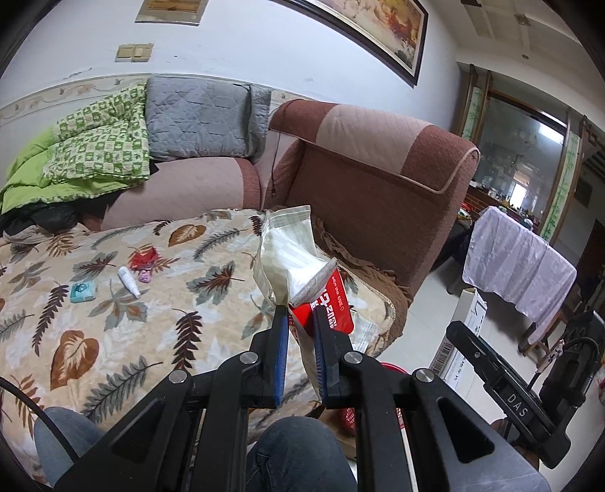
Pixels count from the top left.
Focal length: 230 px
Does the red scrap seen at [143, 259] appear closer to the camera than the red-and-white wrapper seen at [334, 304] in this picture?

no

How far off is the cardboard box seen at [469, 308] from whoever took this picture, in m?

Close to 0.155m.

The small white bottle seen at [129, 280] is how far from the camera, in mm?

It's 440mm away.

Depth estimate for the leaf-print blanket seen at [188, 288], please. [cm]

Somewhere near 51.6cm.

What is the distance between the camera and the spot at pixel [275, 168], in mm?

I'd say 1009mm.

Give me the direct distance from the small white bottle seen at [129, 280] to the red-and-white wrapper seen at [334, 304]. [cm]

~52.1cm

